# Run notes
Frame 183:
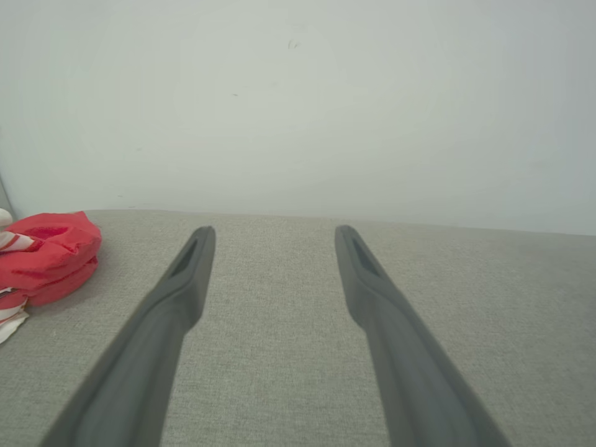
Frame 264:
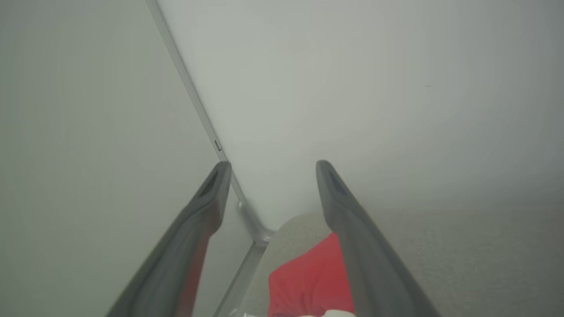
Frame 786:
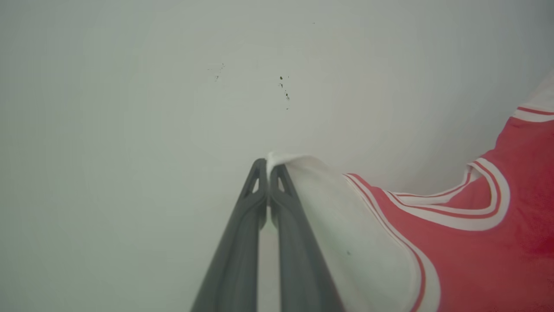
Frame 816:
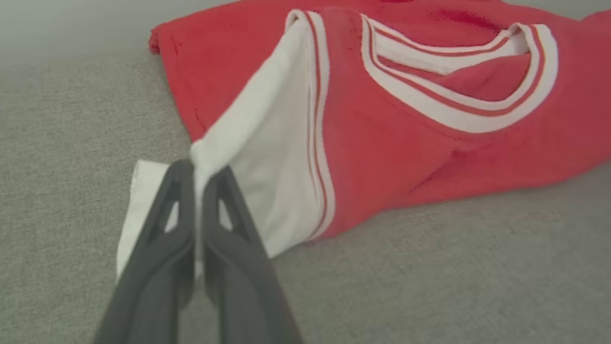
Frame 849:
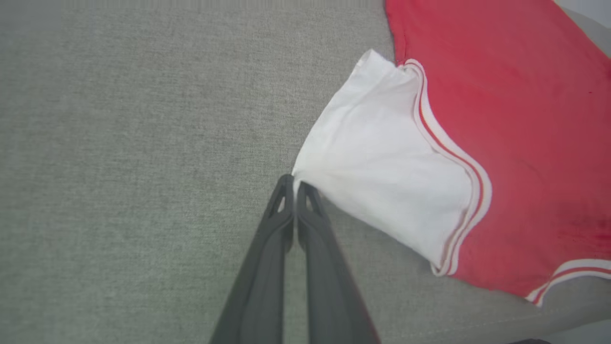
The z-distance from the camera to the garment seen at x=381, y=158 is 15.2 centimeters.
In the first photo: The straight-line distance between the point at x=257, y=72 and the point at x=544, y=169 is 63.1 centimeters.
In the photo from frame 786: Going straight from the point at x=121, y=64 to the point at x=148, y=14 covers 9.8 centimeters.
